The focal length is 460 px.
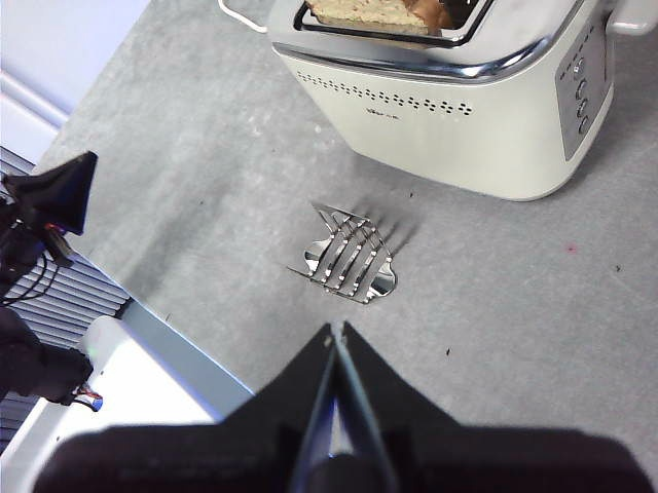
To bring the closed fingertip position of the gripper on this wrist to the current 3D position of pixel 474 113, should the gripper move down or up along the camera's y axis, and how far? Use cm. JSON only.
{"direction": "up", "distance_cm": 11.9}

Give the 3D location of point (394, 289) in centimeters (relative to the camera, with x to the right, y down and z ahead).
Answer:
(5.6, 4.3, 45.2)

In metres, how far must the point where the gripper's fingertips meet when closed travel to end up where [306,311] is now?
0.370

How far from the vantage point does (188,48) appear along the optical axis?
0.821 m

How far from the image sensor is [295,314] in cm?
49.4

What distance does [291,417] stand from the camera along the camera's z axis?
81 millimetres

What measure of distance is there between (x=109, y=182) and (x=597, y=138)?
2.298 feet

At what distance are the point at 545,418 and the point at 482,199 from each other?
0.655ft

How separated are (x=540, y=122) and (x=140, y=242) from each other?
0.550 metres

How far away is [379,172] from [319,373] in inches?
17.23

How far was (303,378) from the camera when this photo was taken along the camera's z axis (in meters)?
0.095

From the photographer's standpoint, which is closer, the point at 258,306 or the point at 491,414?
the point at 491,414

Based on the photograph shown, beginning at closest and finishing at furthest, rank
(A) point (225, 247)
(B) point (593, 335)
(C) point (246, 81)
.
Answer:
(B) point (593, 335)
(A) point (225, 247)
(C) point (246, 81)

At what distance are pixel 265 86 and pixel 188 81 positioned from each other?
18.1 cm

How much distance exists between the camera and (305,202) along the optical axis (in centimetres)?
55.1

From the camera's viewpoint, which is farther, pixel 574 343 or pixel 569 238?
pixel 569 238

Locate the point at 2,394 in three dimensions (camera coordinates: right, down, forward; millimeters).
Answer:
(-360, 162, 498)

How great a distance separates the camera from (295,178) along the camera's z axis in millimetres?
574

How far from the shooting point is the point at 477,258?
0.426 metres

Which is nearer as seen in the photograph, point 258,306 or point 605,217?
point 605,217

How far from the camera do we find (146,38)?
912 mm

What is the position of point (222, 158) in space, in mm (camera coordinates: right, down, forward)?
(-162, -122, 656)

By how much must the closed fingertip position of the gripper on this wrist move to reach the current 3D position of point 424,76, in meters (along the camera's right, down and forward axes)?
(0.056, -0.141, 0.182)

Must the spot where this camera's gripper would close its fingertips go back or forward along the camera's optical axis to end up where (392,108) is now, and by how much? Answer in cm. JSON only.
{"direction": "forward", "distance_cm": 24.0}

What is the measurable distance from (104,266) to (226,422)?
26.94 inches

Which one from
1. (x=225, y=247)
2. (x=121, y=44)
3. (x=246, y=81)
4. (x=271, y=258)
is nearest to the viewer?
(x=271, y=258)

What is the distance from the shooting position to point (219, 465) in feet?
0.173
